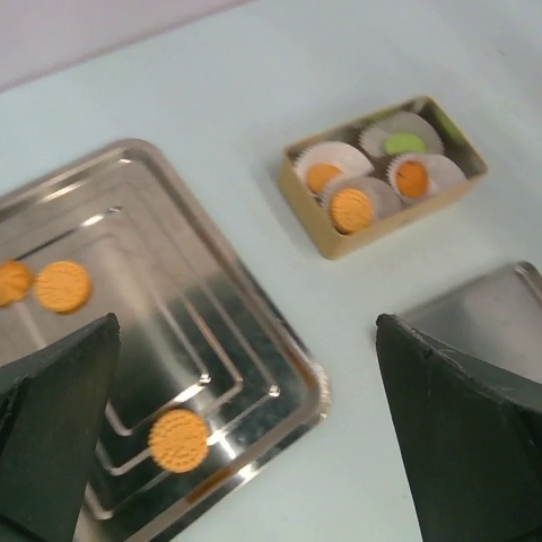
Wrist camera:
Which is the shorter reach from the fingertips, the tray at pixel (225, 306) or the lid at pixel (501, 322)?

tray

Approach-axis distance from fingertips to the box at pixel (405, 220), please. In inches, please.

10

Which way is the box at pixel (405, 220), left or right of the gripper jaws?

right

